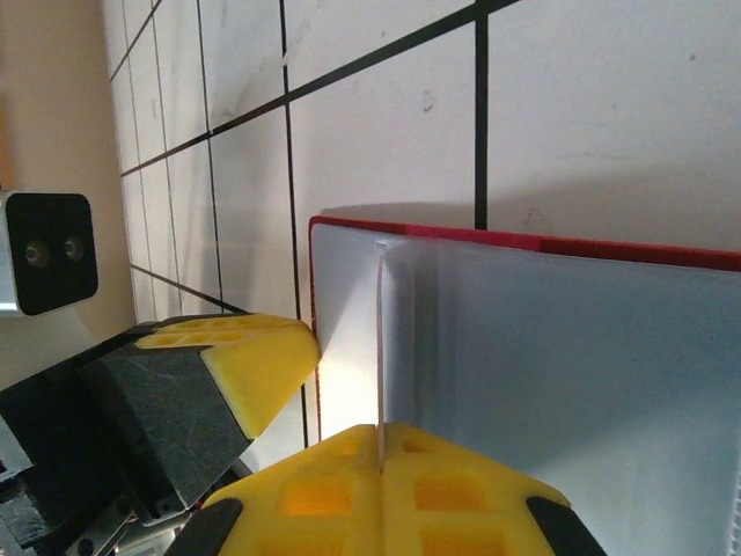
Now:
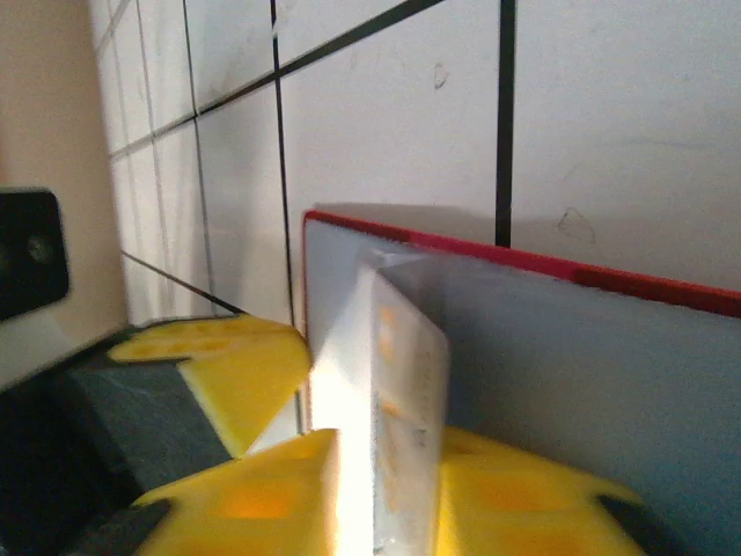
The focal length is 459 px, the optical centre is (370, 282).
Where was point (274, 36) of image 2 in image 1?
[285, 65]
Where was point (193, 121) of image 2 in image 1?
[207, 140]
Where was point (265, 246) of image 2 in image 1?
[274, 252]
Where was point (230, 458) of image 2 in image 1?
[248, 441]
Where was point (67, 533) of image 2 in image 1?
[96, 506]
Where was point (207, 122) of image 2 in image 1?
[220, 141]
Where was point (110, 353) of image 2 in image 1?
[136, 344]
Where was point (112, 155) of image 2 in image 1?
[124, 173]
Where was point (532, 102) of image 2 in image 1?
[501, 123]
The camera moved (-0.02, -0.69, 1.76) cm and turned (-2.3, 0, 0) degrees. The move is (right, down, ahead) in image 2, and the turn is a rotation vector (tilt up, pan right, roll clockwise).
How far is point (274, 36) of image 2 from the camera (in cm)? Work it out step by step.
Match in image 1: (285, 65)
Lens distortion: small
Corrected for the turn = (285, 65) rotated by (2.3, 0, 0) degrees = (283, 42)
Disparity in x = 283 - 274 = 9 px, too small to triangulate
Depth by eye ~ 16.1 cm
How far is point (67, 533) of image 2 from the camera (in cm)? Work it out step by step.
Match in image 1: (96, 506)
Lens distortion: small
Corrected for the turn = (96, 506) rotated by (2.3, 0, 0) degrees = (101, 484)
Disparity in y = 484 - 533 = -49 px
Pixels from centre = 484 - 282 = 202 px
Depth = (focal length * move down - pixels from centre * move ahead) / disparity = (459 * (-0.69) - 202 * 1.76) / (-49) = (-316.71 - 355.52) / (-49) = -672.23 / (-49) = 13.7 cm
